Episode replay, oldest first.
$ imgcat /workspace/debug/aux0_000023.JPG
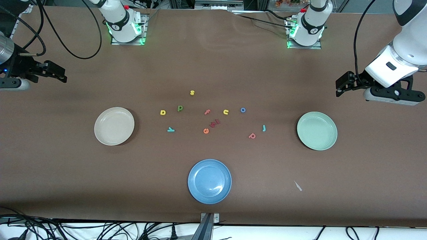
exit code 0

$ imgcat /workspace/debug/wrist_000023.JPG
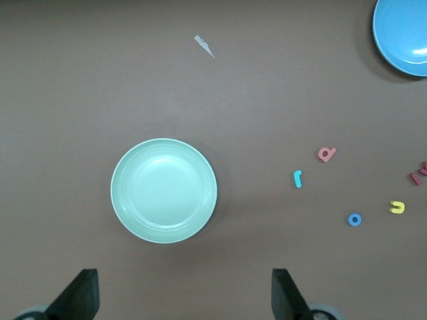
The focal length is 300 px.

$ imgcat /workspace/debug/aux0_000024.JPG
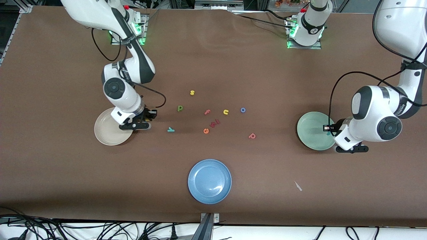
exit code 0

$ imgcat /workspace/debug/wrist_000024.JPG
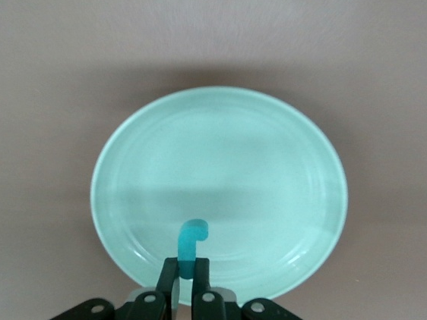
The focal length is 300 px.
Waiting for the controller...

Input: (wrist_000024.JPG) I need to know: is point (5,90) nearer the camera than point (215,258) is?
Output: Yep
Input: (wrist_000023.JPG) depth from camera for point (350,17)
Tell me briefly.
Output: 22.5 inches.
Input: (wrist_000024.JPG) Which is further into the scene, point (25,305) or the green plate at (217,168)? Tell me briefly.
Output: Point (25,305), by depth.
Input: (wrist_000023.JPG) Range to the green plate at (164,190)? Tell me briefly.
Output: About 22.1 inches from the camera.
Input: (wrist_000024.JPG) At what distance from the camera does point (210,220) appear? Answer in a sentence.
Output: I'd say 9.9 inches.
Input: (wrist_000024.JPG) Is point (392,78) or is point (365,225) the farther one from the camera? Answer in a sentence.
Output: Point (365,225) is the more distant one.
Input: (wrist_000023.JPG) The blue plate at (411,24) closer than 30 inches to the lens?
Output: Yep
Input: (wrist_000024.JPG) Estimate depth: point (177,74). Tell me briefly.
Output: Estimated at 8.4 inches.
